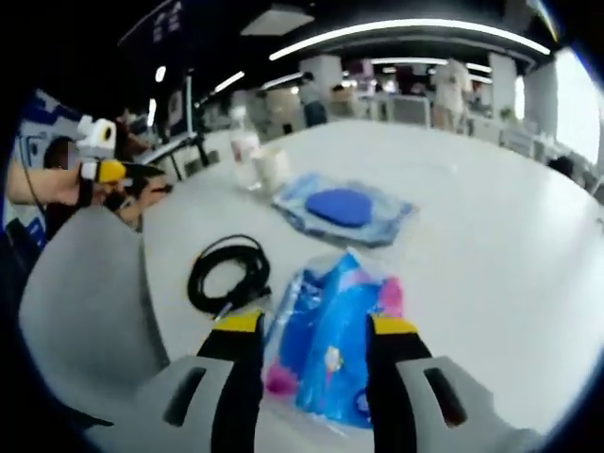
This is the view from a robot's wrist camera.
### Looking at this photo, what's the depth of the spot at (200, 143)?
around 75 cm

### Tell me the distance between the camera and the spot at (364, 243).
around 21 cm

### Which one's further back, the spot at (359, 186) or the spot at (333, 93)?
the spot at (333, 93)

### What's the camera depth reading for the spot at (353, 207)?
around 27 cm

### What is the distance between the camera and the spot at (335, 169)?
around 44 cm

